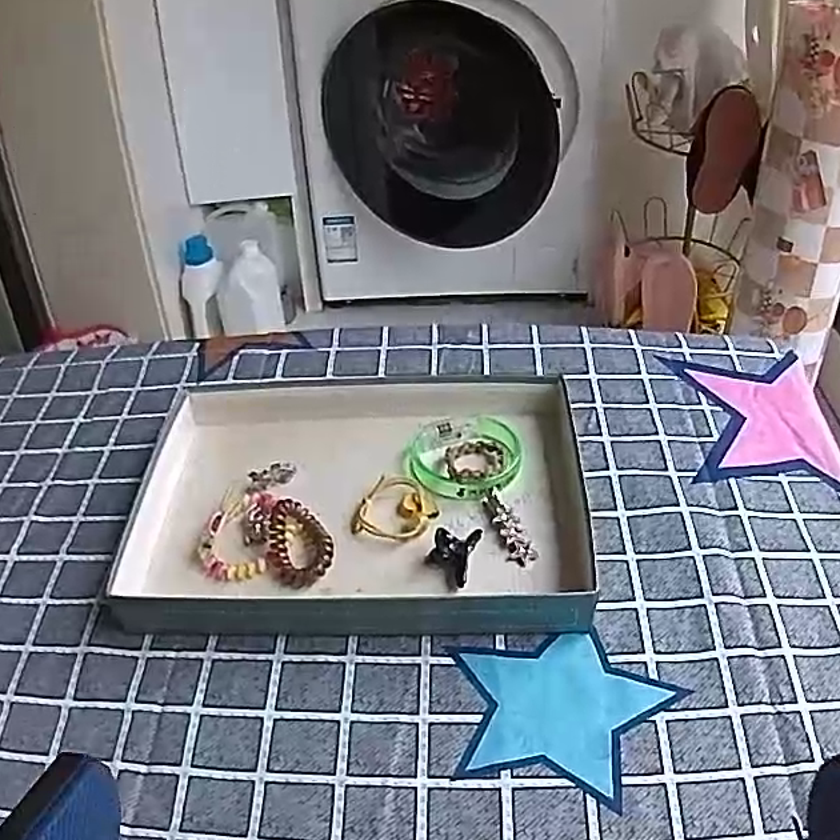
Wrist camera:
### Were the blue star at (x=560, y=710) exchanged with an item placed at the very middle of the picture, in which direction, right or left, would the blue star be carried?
Left

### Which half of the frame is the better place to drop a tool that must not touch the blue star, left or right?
Left

